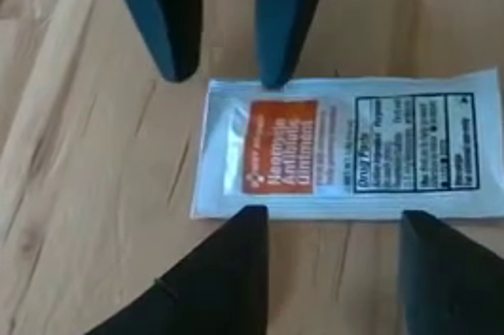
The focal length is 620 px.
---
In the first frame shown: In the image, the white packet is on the right.
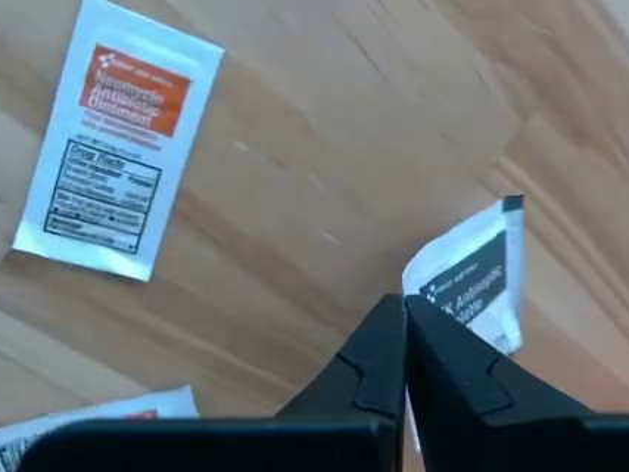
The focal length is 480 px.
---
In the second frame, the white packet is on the left.
